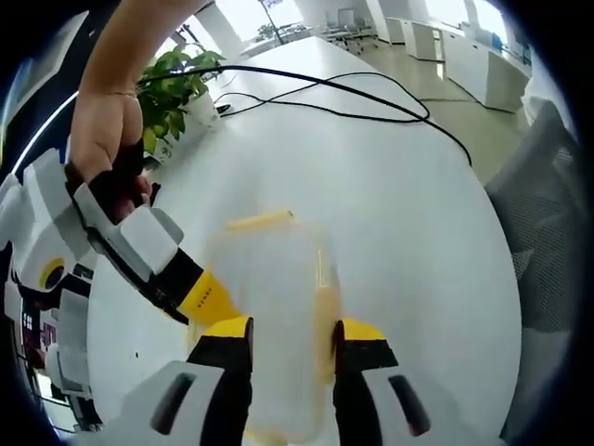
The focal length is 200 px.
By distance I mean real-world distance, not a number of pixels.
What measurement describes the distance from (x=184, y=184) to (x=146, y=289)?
1.096ft

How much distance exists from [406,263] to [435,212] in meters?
0.07

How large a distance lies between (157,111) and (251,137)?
261 millimetres

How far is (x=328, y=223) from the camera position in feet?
0.71

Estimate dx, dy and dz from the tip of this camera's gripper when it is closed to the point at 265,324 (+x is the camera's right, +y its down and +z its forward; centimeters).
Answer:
(-2.7, 4.8, 6.3)

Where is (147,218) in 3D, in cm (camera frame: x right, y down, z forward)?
(-7.1, -0.6, 7.6)

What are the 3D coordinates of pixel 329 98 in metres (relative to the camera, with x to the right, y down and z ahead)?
(0.074, -0.277, 0.342)

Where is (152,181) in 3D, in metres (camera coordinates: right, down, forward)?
(-0.455, -0.157, 0.498)

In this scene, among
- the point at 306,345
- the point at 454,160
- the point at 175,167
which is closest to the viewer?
the point at 306,345

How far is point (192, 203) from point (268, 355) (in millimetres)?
292

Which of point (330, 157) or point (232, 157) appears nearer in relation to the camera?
point (330, 157)

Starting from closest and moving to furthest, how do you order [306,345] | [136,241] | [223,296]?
[136,241] < [223,296] < [306,345]

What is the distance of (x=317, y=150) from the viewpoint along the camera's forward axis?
27.5 centimetres

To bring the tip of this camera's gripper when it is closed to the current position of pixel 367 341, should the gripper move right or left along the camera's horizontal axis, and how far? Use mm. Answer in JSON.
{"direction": "right", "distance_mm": 38}

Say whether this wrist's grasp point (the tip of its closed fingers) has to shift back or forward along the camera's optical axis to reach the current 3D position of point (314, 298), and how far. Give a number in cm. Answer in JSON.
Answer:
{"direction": "forward", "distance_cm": 5.9}

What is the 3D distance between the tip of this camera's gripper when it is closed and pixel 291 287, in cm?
7.3

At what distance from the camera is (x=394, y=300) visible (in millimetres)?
155

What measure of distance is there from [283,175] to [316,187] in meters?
0.06

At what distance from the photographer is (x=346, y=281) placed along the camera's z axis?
18.0 centimetres

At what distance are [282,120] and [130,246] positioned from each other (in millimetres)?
372

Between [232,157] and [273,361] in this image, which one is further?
[232,157]

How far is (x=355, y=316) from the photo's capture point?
0.16 metres

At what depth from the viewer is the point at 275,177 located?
28.0 centimetres

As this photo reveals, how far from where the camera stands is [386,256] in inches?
6.92

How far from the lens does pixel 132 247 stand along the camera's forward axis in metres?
0.07

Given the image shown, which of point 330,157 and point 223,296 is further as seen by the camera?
point 330,157

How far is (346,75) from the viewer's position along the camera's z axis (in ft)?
1.25
